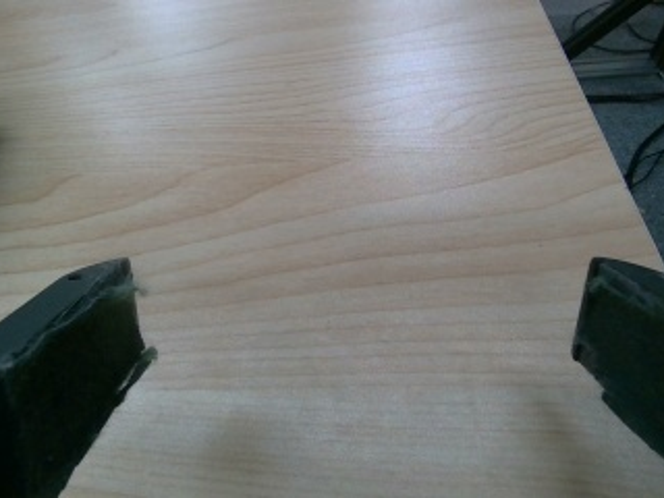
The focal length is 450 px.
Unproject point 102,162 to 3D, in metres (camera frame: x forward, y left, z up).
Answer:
(0.177, 0.092, 0.035)

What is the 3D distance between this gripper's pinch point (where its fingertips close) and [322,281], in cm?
2.1

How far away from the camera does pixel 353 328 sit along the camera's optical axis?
122 millimetres

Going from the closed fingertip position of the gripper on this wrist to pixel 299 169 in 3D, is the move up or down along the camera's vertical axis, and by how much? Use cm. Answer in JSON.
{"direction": "up", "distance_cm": 3.5}

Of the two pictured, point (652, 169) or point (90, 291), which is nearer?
point (90, 291)

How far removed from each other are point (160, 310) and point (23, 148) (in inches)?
4.66

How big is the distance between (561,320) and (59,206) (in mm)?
171

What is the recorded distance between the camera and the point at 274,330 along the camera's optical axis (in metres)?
0.124

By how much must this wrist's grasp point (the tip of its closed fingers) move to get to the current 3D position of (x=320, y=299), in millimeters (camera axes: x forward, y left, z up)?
(16, 9, -8)

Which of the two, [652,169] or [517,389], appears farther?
[652,169]

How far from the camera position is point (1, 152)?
0.624 feet

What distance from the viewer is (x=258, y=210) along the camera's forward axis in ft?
0.498

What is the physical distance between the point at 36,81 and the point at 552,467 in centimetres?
27.0

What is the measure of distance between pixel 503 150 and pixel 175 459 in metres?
0.137

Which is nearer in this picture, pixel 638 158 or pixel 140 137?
pixel 140 137

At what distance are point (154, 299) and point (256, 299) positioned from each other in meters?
0.032

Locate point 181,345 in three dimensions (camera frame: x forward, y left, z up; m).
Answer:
(0.124, 0.042, -0.027)

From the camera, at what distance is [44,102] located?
0.211 m

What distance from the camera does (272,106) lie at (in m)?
0.187

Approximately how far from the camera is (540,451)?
9.9 centimetres

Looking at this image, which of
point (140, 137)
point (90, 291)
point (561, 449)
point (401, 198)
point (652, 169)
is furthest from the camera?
point (652, 169)

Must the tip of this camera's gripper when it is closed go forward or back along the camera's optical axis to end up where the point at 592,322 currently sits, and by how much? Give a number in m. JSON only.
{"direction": "back", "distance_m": 0.030}

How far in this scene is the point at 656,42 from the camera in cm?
127.2

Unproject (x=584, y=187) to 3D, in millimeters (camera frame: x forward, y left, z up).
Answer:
(142, -79, 19)

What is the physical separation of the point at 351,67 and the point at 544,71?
0.257 feet

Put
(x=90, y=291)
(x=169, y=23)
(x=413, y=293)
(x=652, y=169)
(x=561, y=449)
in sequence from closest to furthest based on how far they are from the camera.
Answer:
(x=90, y=291) < (x=561, y=449) < (x=413, y=293) < (x=169, y=23) < (x=652, y=169)

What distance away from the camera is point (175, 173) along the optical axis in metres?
0.168
